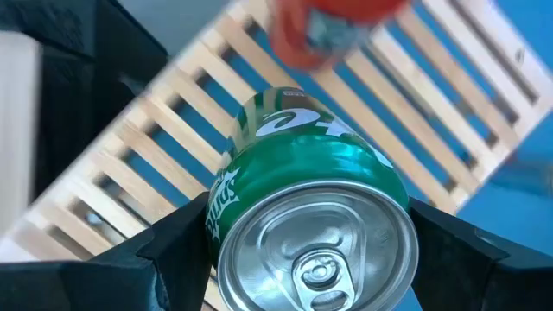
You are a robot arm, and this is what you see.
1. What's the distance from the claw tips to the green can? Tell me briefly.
roughly 3 cm
